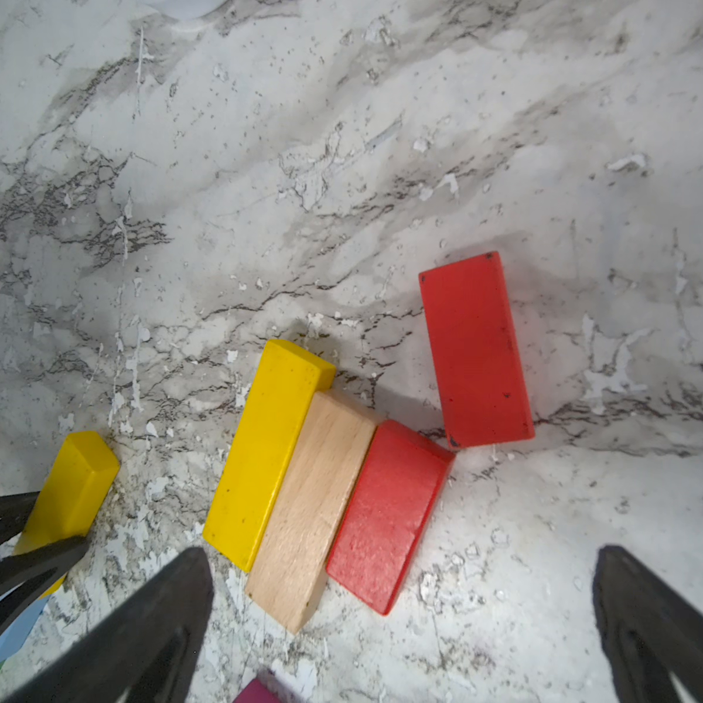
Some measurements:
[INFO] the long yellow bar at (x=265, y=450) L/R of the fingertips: left
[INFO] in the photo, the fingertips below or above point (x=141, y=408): below
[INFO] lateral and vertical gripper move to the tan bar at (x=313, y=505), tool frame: left: 0.03 meters / down: 0.04 meters
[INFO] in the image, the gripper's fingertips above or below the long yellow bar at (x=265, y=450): below
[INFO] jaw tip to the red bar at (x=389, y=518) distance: 0.05 meters
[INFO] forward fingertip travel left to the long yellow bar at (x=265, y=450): 0.07 meters
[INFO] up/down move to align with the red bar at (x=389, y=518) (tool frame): down: 0.03 meters
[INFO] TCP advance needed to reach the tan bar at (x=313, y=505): 0.05 meters
